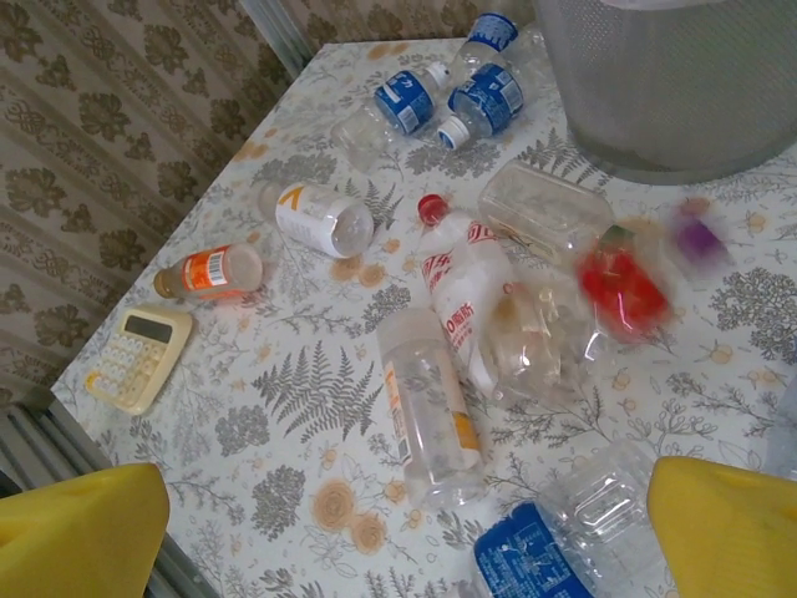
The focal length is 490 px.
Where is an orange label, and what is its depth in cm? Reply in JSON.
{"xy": [203, 268], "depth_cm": 55.6}
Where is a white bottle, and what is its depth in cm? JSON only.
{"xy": [436, 435], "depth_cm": 33.9}
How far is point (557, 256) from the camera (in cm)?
40.0
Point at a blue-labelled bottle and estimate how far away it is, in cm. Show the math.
Location: (405, 102)
Edges: (344, 153), (448, 67)
Size in pixels = √((448 - 344)² + (153 - 67)²) = 135 px
True size ≈ 16.3 cm
Distance from the camera = focal length × true size / size in pixels = 490 × 16.3 / 135 = 59.2 cm
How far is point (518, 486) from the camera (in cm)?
35.4
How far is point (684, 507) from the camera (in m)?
0.08
